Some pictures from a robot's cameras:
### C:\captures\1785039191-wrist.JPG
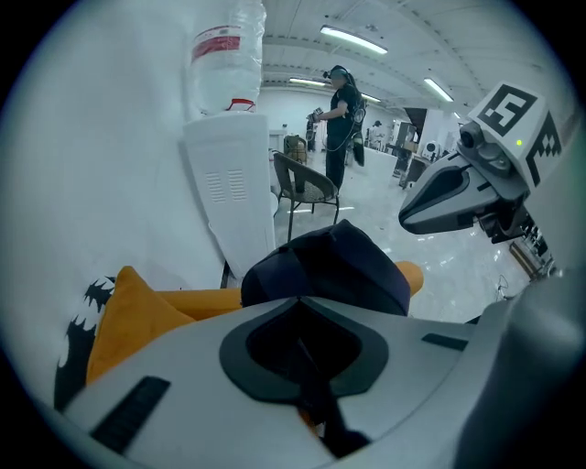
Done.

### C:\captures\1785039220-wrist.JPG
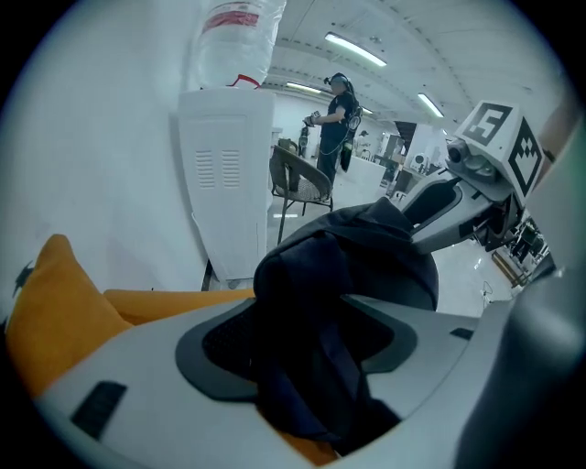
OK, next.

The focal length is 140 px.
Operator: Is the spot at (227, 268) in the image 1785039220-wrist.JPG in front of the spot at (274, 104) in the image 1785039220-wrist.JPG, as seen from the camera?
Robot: nope
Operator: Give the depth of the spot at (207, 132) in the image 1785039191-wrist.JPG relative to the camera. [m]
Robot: 0.338 m
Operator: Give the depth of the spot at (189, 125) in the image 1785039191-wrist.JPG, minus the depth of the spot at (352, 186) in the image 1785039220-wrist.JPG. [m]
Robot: -2.698 m
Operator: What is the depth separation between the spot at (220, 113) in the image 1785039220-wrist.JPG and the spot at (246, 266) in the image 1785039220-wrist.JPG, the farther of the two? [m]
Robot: 0.412 m
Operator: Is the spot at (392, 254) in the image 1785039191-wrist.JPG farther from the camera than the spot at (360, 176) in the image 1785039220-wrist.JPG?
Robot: nope
